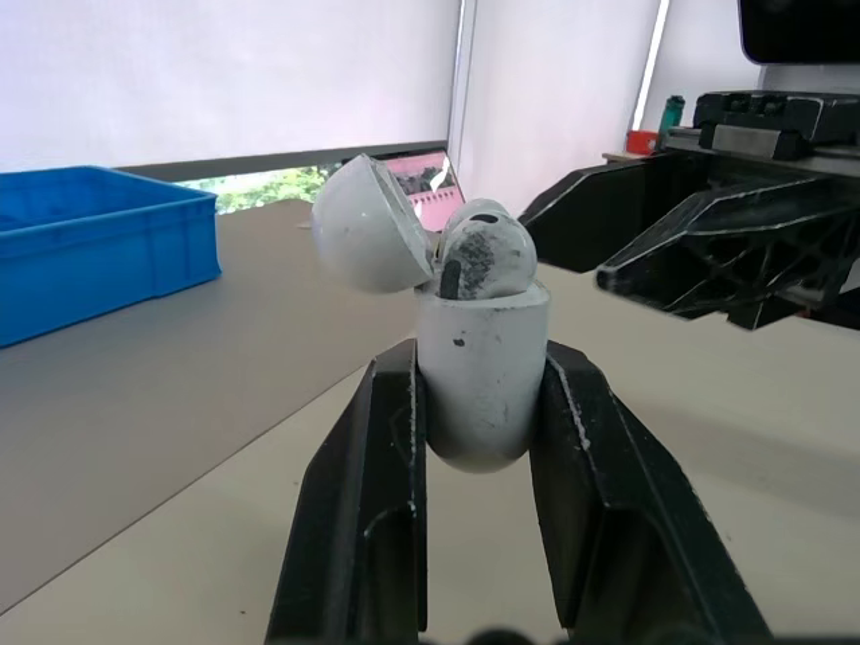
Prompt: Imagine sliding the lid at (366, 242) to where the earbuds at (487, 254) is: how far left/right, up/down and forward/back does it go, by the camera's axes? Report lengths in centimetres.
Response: Right by 1.7 cm / down by 0.1 cm / forward by 0.4 cm.

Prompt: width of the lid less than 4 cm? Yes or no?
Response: Yes.

